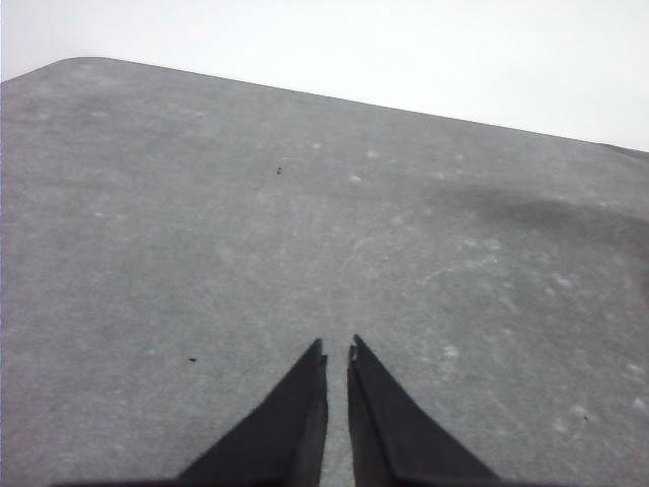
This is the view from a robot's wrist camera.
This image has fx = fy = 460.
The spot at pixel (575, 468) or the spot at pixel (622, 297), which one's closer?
The spot at pixel (575, 468)
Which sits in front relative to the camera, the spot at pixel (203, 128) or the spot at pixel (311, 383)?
The spot at pixel (311, 383)
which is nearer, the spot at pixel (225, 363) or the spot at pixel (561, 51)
The spot at pixel (225, 363)
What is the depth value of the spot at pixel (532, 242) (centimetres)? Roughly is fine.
Around 42 cm
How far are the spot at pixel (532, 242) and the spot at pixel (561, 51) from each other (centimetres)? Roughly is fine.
Around 38 cm
